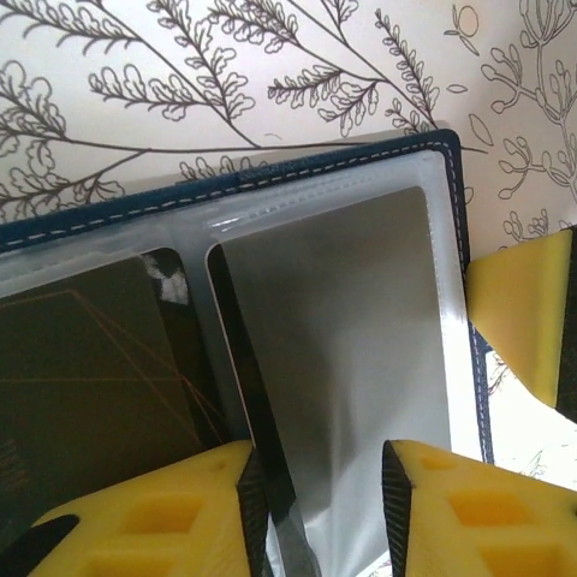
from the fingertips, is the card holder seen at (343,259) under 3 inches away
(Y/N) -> Y
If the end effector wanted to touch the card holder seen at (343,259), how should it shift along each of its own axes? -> 0.1 inches right, 1.4 inches up, 0.8 inches forward
